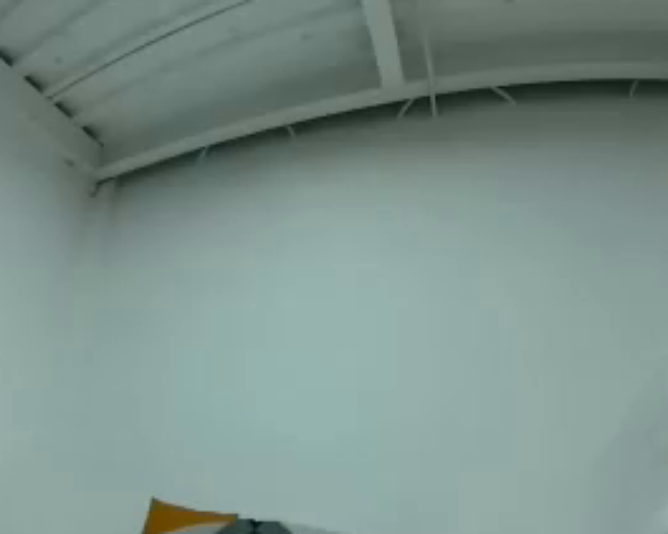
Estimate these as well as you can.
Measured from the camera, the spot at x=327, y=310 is 5.0 feet away.
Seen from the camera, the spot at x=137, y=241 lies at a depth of 6.5 feet.
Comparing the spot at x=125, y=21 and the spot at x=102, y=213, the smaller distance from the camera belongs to the spot at x=125, y=21.
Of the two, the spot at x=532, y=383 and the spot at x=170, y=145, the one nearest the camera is the spot at x=532, y=383.
